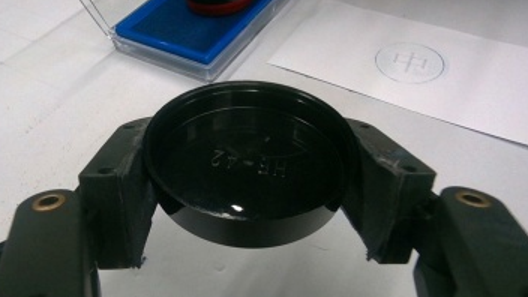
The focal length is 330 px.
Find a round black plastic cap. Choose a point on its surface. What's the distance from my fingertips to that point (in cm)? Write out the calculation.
Where the fingertips would meet: at (241, 149), depth ≈ 10.8 cm
Round black plastic cap: at (245, 176), depth ≈ 10.1 cm
Ahead = object depth - fingertip depth = 10.1 - 10.8 = -0.7 cm
Right of the fingertips ≈ 0.1 cm
Down from the fingertips ≈ 0.8 cm
Distance = √(ahead² + right² + down²) = √((-0.7)² + 0.1² + 0.8²) = 1.1 cm
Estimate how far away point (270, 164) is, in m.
0.104
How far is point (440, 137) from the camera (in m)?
0.166
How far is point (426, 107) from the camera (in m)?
0.178
